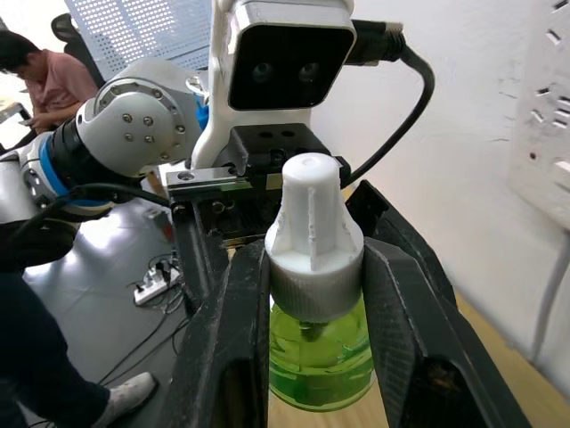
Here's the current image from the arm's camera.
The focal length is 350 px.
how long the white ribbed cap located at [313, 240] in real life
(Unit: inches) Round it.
Roughly 2 inches.
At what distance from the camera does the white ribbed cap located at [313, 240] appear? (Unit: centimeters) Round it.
8 centimeters, roughly.
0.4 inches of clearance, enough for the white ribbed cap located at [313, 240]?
No.
